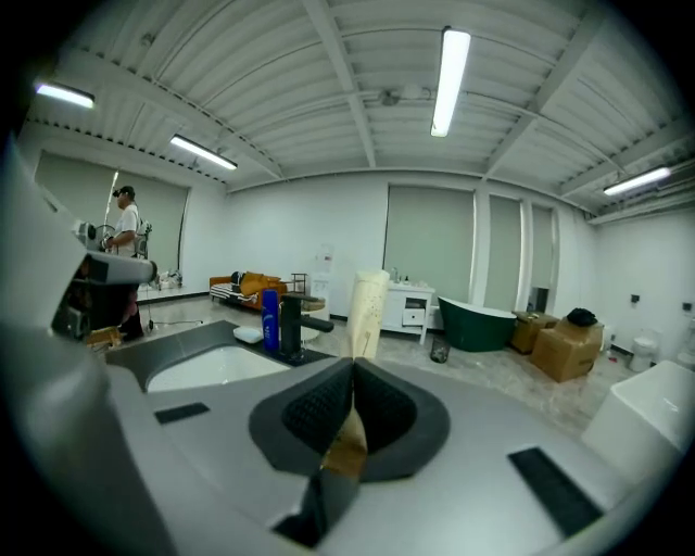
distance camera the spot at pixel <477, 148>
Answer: It's about 67.1 inches away.
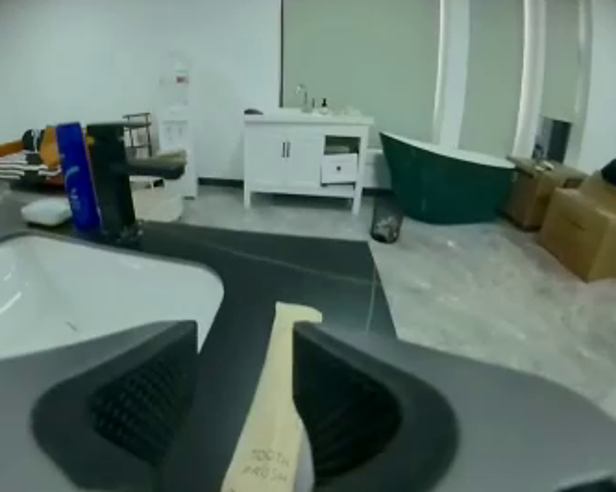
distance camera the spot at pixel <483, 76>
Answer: It's about 93.9 inches away.
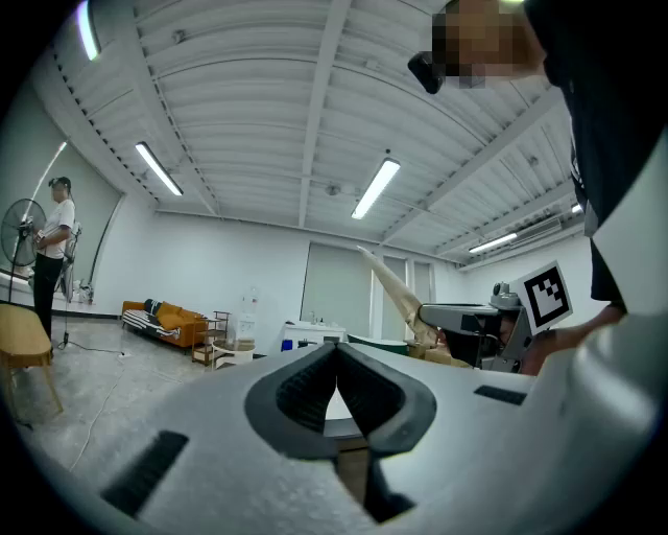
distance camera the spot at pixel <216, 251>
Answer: It's about 115.9 inches away.
